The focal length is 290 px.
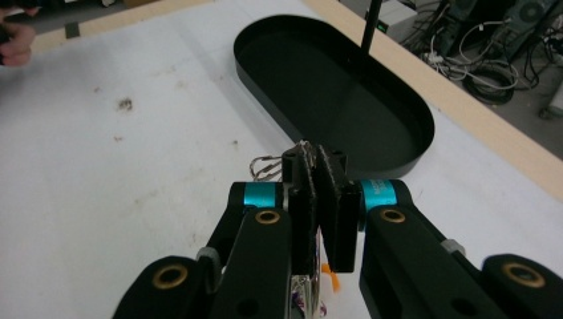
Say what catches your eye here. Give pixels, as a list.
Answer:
- key ring [268, 165]

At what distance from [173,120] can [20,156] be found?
16.8cm

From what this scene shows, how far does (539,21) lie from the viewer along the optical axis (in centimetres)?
124.2

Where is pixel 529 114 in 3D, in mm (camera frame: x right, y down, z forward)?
(1115, -198, 1287)

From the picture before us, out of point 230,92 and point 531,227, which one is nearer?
point 531,227

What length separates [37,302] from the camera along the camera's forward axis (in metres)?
0.24

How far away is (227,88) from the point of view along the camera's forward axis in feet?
1.26

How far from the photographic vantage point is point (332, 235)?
83 mm

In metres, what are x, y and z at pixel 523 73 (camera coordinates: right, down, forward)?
(1.227, -0.431, 1.448)

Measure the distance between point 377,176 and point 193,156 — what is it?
0.20 metres

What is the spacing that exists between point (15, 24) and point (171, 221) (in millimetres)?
319

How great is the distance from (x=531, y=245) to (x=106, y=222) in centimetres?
40.8

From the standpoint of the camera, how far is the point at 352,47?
39.6cm

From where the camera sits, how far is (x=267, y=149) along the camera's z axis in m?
0.33

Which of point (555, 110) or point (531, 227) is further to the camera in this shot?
point (555, 110)

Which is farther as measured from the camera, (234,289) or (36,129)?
(36,129)

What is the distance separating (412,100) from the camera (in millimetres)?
347

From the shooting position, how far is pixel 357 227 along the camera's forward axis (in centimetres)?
8.1
